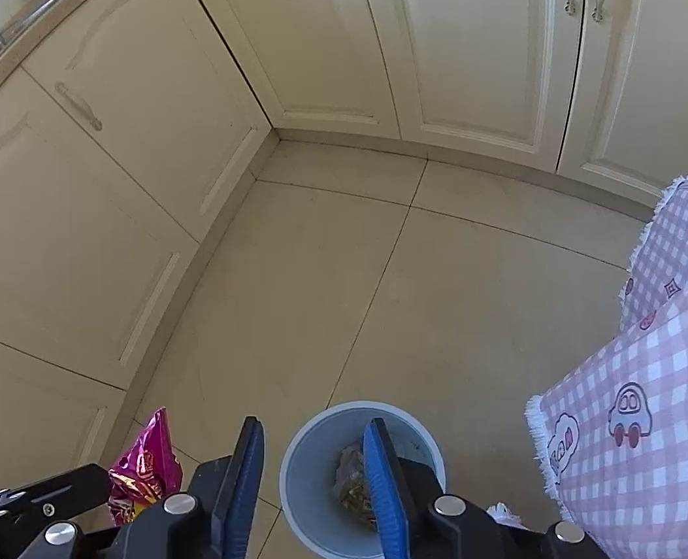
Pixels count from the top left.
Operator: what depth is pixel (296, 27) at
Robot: ~30.7 in
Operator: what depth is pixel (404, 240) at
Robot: ~38.4 in
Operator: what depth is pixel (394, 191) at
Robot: ~41.2 in
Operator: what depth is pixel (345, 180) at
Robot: ~43.3 in
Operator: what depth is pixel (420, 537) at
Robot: ~2.7 in
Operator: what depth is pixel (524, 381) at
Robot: ~29.9 in
